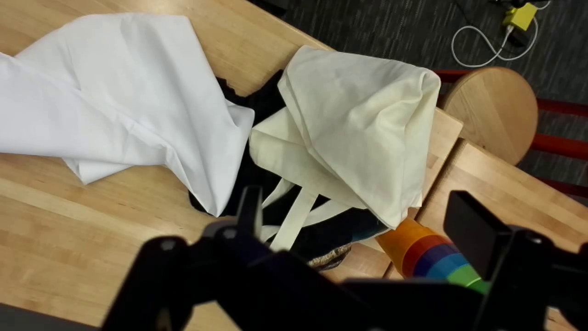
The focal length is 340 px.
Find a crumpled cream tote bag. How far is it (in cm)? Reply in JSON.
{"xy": [358, 114], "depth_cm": 36.9}
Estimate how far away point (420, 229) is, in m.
0.526
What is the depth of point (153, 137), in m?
0.485
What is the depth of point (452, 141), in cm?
64.5
